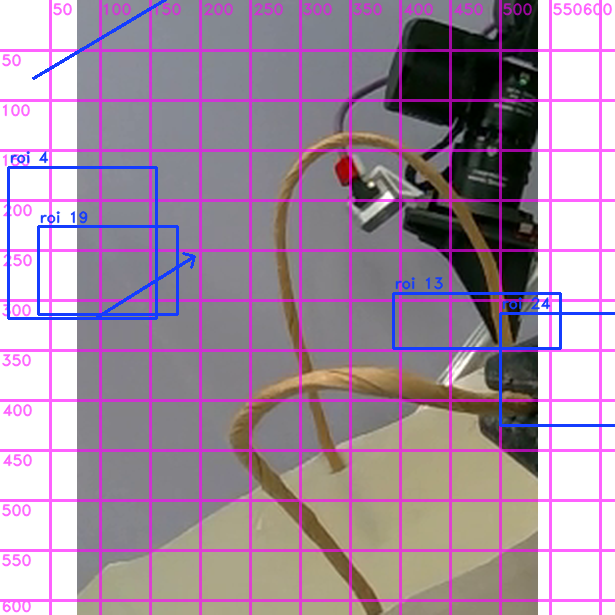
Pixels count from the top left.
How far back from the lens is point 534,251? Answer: 577mm
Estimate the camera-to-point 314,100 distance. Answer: 795mm
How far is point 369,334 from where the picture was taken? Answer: 858mm
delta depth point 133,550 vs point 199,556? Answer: 549mm
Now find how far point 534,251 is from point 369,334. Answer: 308mm
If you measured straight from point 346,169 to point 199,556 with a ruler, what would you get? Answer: 406mm
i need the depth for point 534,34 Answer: 556mm
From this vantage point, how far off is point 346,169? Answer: 624mm
